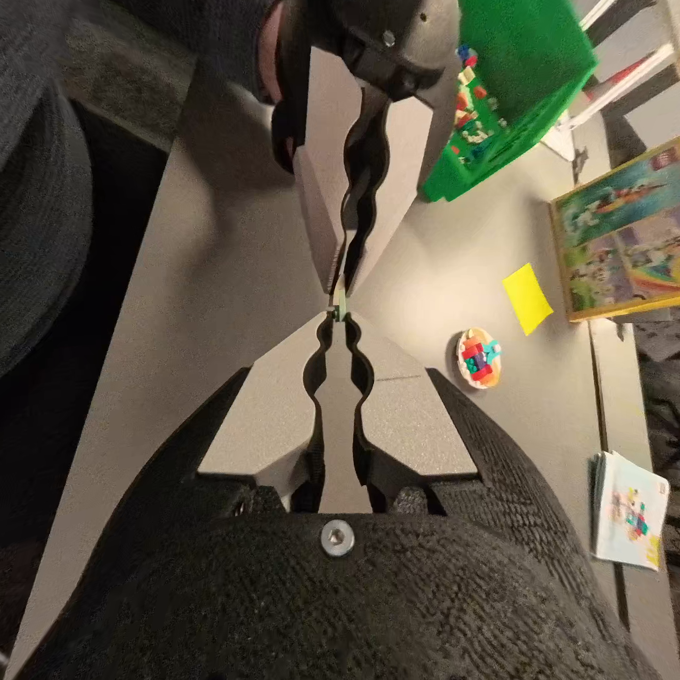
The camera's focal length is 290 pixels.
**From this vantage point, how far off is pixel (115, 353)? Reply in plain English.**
Seen from the camera, pixel (115, 353) lies at a depth of 16.1 centimetres.

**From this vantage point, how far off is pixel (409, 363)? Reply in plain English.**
Seen from the camera, pixel (409, 363) lies at a depth of 9.8 centimetres.

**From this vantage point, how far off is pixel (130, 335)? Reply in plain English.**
Seen from the camera, pixel (130, 335) lies at a depth of 16.6 centimetres.

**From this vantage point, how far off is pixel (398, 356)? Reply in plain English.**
Seen from the camera, pixel (398, 356) lies at a depth of 10.2 centimetres.

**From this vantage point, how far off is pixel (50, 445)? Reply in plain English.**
Seen from the camera, pixel (50, 445) lies at a depth of 21.3 centimetres.

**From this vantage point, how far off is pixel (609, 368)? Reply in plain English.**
Seen from the camera, pixel (609, 368) lies at a depth of 46.3 centimetres.

